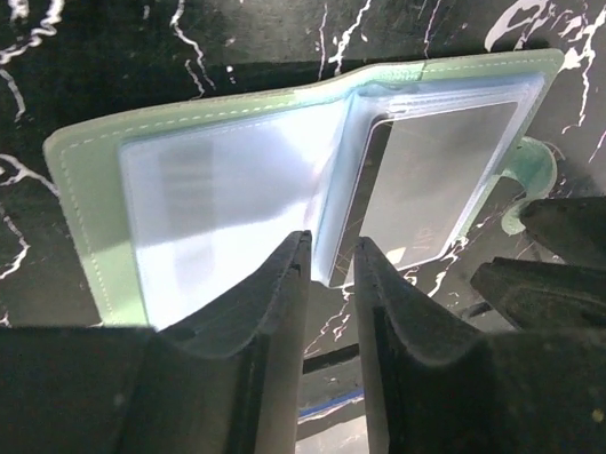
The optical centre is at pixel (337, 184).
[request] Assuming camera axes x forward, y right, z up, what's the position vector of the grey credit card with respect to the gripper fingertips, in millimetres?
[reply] (19, 35, 29)
